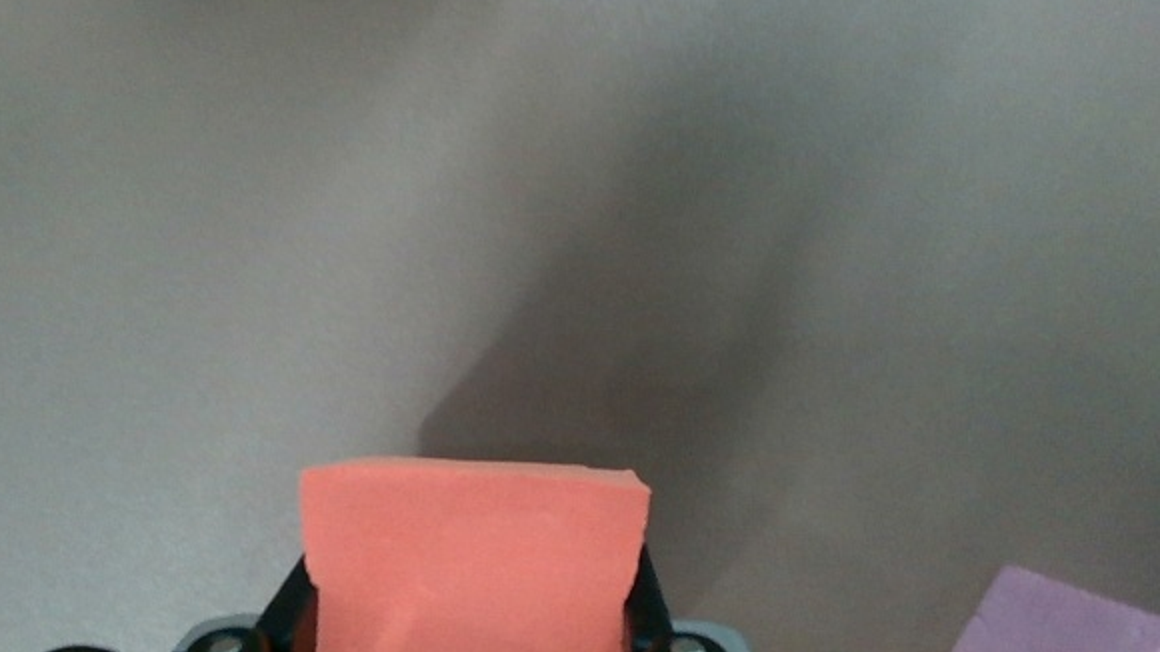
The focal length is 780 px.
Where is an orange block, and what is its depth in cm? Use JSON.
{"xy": [473, 581], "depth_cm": 12.9}
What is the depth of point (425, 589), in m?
0.129
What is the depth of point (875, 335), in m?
0.207
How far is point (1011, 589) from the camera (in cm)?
19.2
